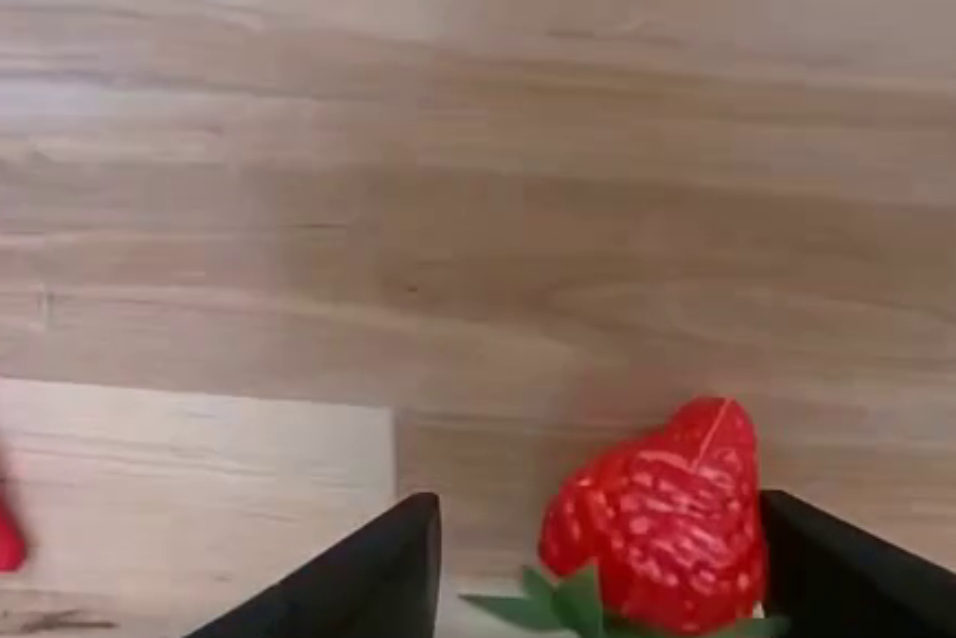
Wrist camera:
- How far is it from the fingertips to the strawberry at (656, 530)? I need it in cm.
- About 1.5cm
